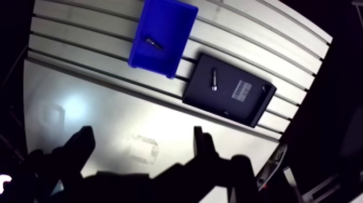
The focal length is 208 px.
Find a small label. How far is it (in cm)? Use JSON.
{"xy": [241, 90], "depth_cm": 50.6}
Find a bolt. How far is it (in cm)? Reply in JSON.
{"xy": [214, 79], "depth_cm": 48.4}
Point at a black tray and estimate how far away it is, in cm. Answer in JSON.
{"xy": [254, 110], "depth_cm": 52.6}
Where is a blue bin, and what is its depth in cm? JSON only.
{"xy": [173, 30], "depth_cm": 44.9}
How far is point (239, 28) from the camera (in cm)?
44.5
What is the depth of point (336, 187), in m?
1.739
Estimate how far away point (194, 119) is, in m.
0.537
